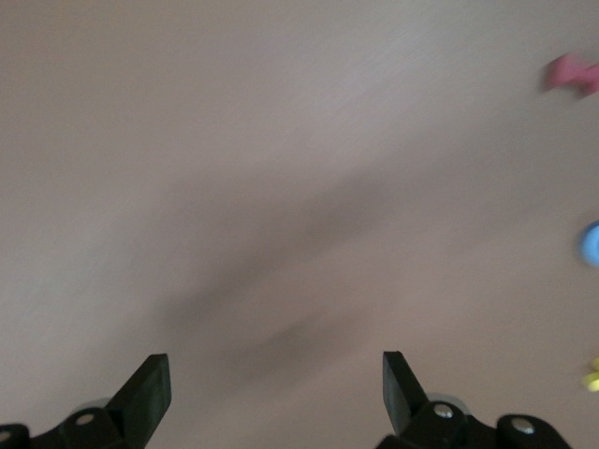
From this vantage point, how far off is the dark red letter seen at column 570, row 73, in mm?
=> Approx. 221 mm
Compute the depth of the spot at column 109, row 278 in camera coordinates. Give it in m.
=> Approx. 0.249 m
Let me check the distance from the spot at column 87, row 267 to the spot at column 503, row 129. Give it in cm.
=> Approx. 29.3 cm
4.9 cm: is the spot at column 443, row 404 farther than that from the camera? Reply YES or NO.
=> YES
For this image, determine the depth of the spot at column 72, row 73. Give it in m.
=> Approx. 0.223 m
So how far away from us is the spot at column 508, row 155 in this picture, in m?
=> Approx. 0.236 m
